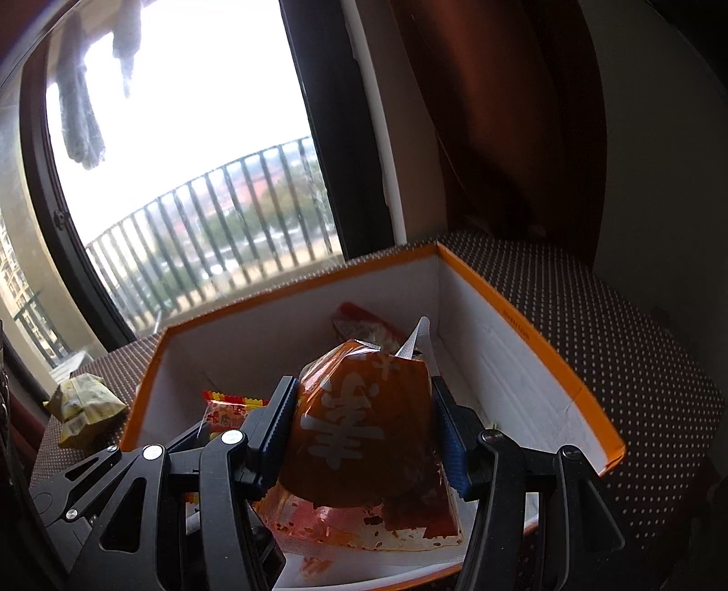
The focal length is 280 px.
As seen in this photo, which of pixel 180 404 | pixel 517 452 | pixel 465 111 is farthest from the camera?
pixel 465 111

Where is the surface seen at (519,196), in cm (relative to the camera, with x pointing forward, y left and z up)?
(40.2, -27.0, 20.2)

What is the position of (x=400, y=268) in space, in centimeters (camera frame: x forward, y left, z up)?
(25.4, -3.3, 4.1)

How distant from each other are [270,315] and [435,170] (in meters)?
0.437

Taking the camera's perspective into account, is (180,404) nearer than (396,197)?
Yes

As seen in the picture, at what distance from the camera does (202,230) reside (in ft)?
1.969

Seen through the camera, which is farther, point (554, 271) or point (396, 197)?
point (396, 197)

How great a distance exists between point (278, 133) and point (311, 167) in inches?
4.69

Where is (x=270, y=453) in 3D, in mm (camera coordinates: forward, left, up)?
(73, 28, -42)

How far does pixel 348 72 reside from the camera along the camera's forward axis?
1.340ft

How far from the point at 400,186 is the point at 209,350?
442 mm

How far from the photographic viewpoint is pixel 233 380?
0.934 ft

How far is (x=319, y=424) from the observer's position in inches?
3.52

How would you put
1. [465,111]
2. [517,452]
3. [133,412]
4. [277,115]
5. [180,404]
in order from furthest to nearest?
[277,115] → [465,111] → [180,404] → [133,412] → [517,452]

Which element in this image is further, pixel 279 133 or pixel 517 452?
pixel 279 133

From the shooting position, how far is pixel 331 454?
3.44 inches

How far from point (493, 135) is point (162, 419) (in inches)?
21.57

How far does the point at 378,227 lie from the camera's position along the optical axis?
63.6 centimetres

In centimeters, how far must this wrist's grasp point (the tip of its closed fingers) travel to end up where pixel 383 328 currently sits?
12.2

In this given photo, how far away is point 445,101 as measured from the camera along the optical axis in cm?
34.1

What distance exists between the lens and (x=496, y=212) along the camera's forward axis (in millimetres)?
442

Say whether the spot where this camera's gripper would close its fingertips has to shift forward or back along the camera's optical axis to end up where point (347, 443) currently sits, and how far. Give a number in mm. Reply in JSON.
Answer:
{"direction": "back", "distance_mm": 41}

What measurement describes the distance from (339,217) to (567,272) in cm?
49.5

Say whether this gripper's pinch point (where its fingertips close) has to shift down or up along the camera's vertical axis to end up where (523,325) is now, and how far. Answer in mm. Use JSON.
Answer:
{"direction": "up", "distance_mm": 29}

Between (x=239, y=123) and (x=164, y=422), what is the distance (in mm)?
611

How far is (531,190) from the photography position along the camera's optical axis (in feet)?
1.249

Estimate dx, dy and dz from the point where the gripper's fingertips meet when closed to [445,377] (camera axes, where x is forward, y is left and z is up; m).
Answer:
(0.134, -0.079, -0.026)
